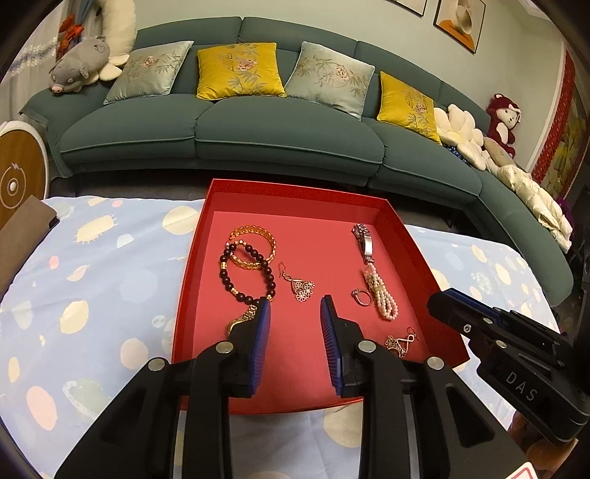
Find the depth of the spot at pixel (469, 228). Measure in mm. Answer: 1131 millimetres
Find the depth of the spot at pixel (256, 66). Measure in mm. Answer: 819 millimetres
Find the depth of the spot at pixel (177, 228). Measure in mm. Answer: 248 millimetres
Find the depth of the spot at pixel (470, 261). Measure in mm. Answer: 337 millimetres
